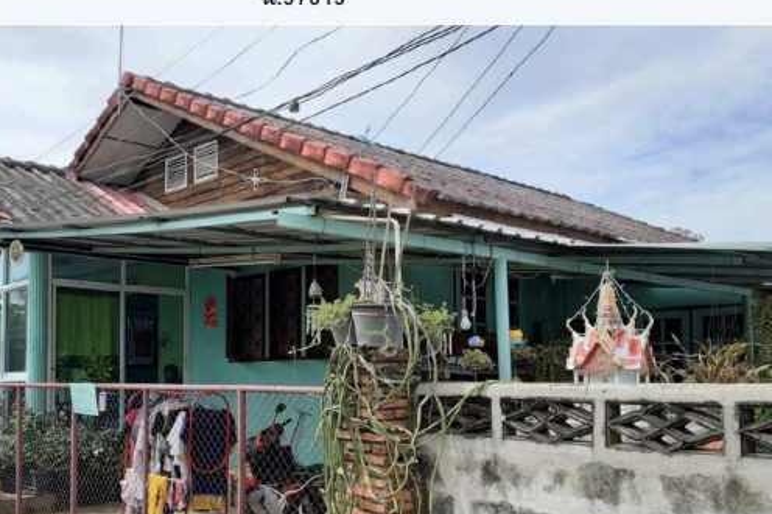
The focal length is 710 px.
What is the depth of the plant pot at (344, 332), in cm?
379.5
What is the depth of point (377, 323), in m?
3.641
